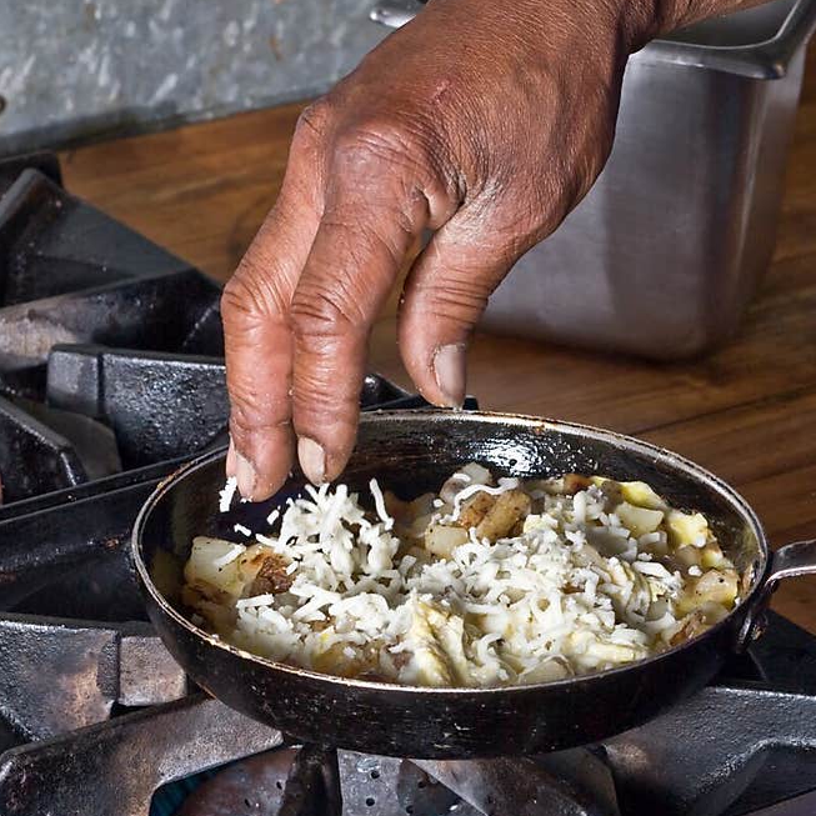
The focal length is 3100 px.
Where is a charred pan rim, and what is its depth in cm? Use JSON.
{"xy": [445, 426], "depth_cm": 97.8}
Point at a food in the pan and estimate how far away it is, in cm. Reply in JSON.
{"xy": [466, 579], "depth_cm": 91.0}
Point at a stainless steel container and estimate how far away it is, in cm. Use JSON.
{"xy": [656, 175], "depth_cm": 117.8}
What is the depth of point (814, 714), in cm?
90.3
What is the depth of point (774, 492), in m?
1.124
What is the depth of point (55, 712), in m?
0.920
